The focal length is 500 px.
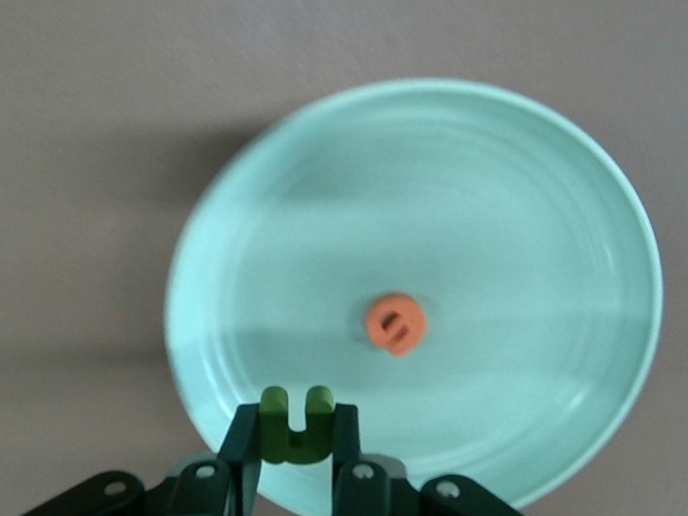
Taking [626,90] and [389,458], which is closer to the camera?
[389,458]

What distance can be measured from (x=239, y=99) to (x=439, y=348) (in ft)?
0.450

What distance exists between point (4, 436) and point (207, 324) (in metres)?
0.127

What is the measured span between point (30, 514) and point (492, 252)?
0.180 metres

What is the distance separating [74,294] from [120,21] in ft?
0.382

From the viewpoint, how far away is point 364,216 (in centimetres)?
20.8

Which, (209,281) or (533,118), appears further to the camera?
(209,281)

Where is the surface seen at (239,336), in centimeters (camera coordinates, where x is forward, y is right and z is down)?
(21.7, -4.6, 3.4)

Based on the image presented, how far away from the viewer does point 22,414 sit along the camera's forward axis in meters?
0.235

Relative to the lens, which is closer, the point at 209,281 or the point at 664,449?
the point at 209,281

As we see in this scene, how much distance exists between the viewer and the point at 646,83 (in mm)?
201

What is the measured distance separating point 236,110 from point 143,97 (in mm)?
37

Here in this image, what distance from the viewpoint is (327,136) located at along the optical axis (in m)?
0.187

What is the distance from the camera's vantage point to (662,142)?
0.208 metres

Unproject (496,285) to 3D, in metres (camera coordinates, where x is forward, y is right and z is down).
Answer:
(0.219, 0.066, 0.012)

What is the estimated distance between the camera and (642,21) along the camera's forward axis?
0.194 m

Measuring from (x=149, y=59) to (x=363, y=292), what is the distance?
0.419 ft

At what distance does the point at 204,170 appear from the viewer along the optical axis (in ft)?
0.670

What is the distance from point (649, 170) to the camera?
8.32 inches

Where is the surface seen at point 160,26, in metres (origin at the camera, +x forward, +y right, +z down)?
(0.188, -0.070, -0.089)

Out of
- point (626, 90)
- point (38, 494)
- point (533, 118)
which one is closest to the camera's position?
point (533, 118)

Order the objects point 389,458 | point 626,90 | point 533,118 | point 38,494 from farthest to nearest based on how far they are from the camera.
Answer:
1. point 38,494
2. point 626,90
3. point 533,118
4. point 389,458

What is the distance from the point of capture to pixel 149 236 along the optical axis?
211mm
